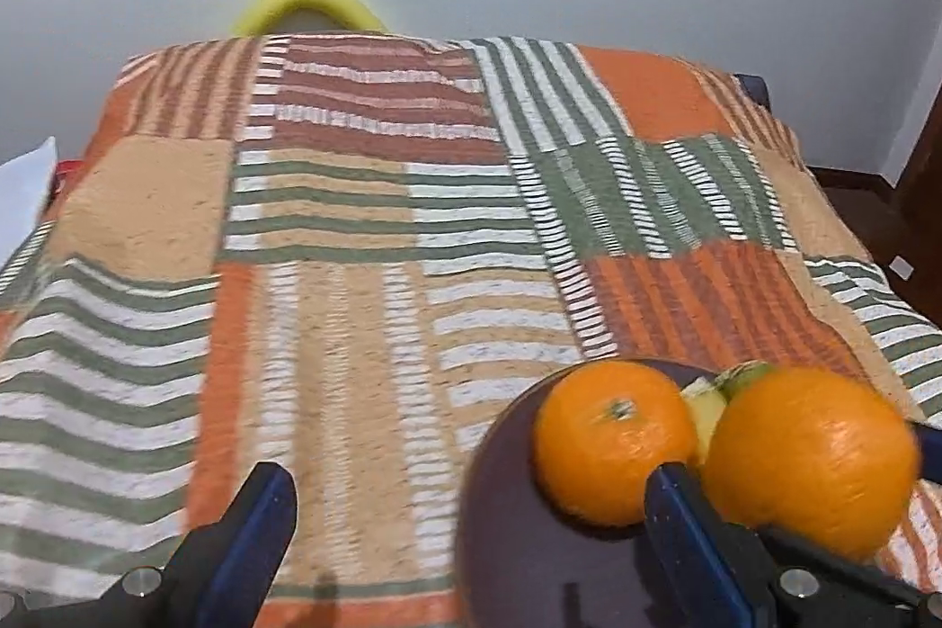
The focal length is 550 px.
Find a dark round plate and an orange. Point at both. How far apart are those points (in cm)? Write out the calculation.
Dark round plate: at (573, 615), depth: about 18.2 cm
Orange: at (608, 425), depth: about 19.2 cm
Offset across the image: about 7.2 cm
Depth offset = 19.2 - 18.2 = 1.0 cm
Distance = sqrt(offset across the image^2 + depth offset^2) = sqrt(7.2^2 + 1.0^2) = 7.3 cm
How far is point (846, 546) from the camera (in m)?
0.11
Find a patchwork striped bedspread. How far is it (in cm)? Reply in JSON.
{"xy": [308, 254], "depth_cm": 31.1}
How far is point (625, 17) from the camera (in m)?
1.18
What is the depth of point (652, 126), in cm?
42.8
